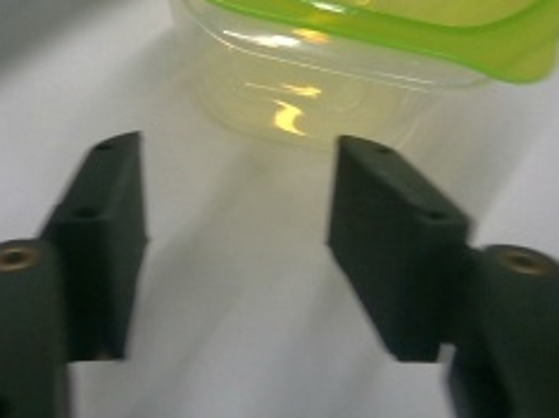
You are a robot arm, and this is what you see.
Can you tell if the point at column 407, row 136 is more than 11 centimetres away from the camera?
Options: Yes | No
Yes
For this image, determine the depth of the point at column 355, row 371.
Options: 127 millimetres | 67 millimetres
127 millimetres
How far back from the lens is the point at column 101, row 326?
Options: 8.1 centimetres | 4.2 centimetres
8.1 centimetres
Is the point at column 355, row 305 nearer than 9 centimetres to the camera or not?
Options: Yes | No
No
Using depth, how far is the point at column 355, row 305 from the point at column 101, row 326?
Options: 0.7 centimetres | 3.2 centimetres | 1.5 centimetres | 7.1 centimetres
7.1 centimetres
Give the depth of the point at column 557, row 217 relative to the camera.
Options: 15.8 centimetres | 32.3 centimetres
15.8 centimetres
